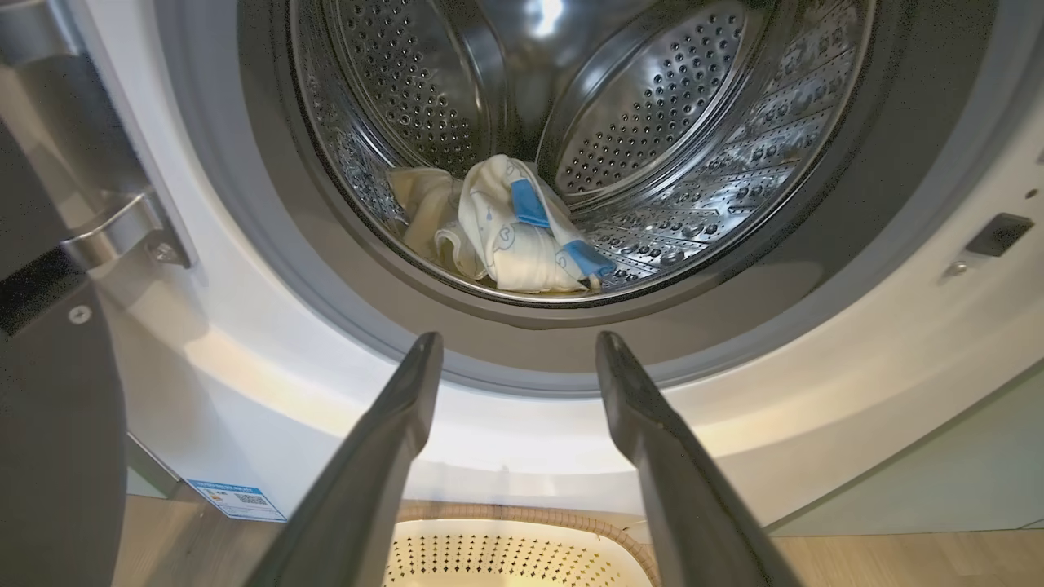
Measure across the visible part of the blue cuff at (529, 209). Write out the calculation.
Physical size ~ 3.9 cm
Endpoints: (515, 181), (538, 226)
Apparent size = sqrt((538 - 515)**2 + (226 - 181)**2) = 51 px
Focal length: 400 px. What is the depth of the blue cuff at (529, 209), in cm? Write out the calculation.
Distance = focal length * physical size / apparent size = 400 * 3.9 / 51 = 30.6 cm
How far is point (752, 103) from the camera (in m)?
0.42
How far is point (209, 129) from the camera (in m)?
0.14
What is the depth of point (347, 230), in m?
0.23
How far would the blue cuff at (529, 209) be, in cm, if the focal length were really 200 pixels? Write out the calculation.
Distance = focal length * physical size / apparent size = 200 * 3.9 / 51 = 15.3 cm
